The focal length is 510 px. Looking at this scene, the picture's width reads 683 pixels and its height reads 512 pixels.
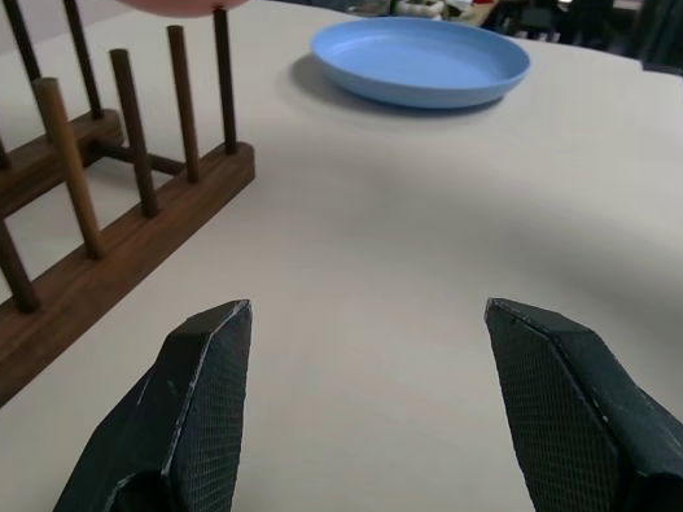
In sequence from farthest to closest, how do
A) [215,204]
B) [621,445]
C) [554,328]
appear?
[215,204] > [554,328] > [621,445]

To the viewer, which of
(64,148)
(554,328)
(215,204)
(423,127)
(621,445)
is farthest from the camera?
(423,127)

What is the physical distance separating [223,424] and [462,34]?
0.534 metres

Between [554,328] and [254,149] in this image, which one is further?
[254,149]

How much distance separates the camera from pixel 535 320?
0.086 meters

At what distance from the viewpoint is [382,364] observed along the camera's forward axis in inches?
8.04

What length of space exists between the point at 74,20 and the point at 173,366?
30.9 cm

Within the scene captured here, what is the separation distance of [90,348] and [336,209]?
14.9 centimetres

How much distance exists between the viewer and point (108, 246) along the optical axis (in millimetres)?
230

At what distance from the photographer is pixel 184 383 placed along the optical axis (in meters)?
0.069

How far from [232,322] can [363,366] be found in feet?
0.394

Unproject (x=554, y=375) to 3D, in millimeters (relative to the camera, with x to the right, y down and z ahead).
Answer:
(31, 18, 76)

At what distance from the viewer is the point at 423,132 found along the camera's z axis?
0.385 metres

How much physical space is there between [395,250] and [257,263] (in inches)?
2.81

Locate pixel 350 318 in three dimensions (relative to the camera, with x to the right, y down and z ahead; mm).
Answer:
(4, 27, 225)

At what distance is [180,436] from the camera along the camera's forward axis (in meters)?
0.062

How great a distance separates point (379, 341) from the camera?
215 mm

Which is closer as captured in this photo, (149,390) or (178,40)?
(149,390)

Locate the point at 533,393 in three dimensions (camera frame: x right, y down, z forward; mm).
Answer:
(31, 22, 84)

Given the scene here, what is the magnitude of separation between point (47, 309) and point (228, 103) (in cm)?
15.2

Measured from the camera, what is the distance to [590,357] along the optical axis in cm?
7.4

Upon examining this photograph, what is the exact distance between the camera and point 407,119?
1.312 ft

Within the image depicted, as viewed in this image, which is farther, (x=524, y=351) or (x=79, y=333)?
(x=79, y=333)
